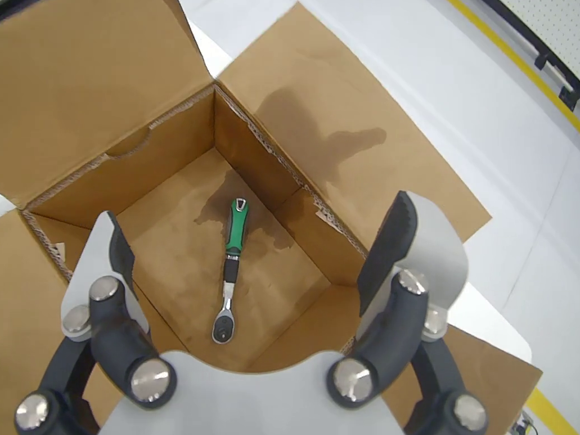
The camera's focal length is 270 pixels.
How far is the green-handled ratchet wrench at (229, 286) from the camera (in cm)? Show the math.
Physical size ≈ 19.5 cm
Endpoints: (221, 343), (242, 197)
Size in pixels = √((242 − 221)² + (343 − 197)²) = 148 px
Distance from the camera = focal length × physical size ÷ size in pixels = 270 × 19.5 ÷ 148 = 35.6 cm
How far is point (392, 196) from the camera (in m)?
0.265
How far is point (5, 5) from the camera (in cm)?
70.4
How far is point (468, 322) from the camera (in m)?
0.447
